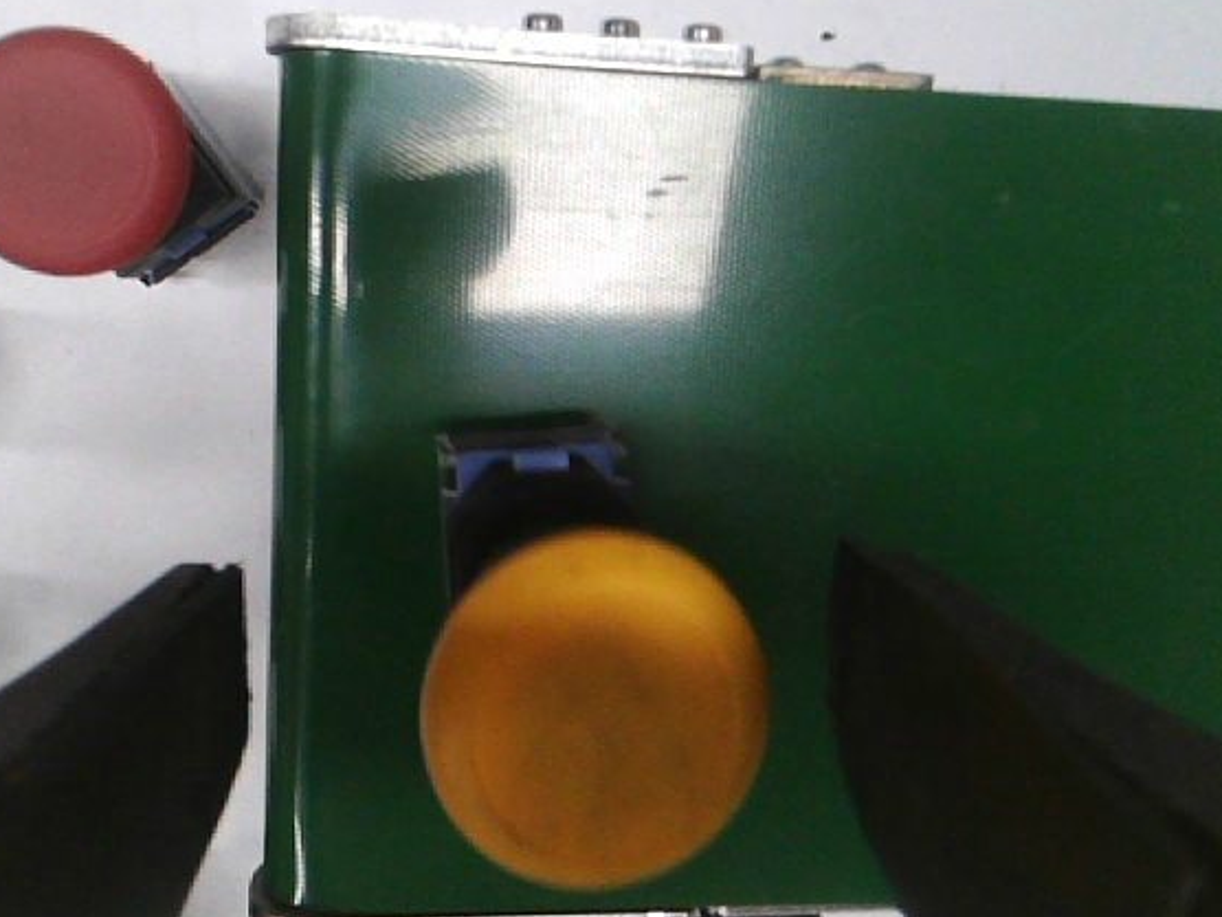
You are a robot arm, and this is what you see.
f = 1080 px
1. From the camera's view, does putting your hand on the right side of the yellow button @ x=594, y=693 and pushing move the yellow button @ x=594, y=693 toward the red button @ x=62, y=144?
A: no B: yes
B
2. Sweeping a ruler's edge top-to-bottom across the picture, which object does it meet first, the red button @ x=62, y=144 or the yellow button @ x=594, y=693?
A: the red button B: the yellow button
A
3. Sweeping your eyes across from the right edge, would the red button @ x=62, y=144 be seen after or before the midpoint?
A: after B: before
A
